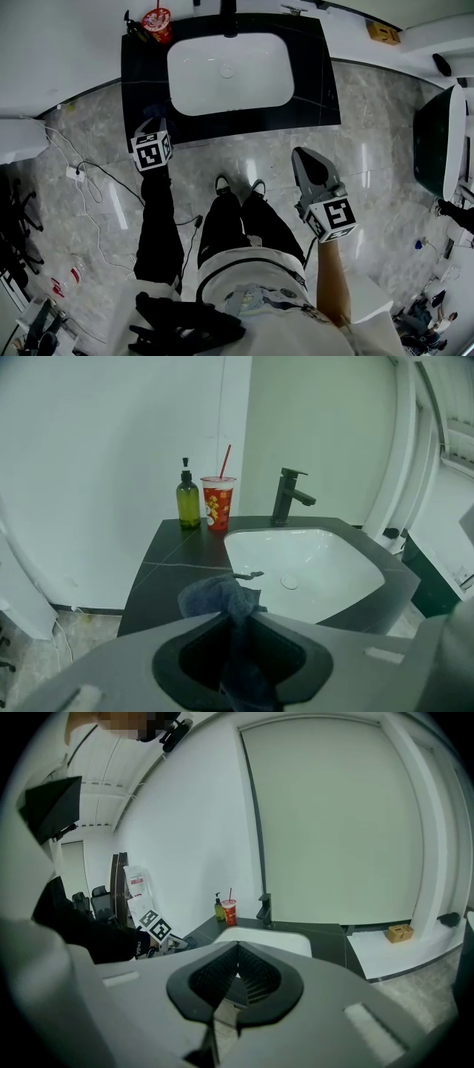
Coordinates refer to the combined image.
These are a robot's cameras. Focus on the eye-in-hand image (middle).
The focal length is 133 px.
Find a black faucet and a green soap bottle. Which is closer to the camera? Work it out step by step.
Black faucet: at (288, 496), depth ≈ 39.1 cm
Green soap bottle: at (187, 500), depth ≈ 31.5 cm
Depths: 31.5 < 39.1
Closer to the camera: green soap bottle
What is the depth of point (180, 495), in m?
0.31
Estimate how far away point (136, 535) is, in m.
0.48
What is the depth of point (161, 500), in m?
0.43
